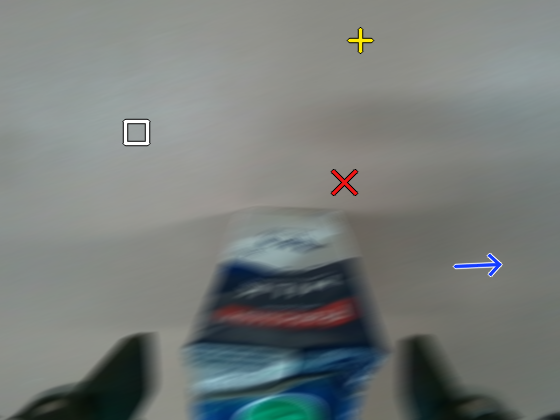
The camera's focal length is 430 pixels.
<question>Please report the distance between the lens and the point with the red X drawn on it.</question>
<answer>0.331 meters</answer>
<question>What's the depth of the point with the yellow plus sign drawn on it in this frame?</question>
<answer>0.307 meters</answer>
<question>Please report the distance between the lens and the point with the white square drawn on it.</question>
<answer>0.326 meters</answer>
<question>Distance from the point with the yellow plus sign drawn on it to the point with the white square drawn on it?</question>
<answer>0.179 meters</answer>
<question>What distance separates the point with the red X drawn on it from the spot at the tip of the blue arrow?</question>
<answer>0.147 meters</answer>
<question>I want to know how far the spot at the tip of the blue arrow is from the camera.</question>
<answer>0.343 meters</answer>
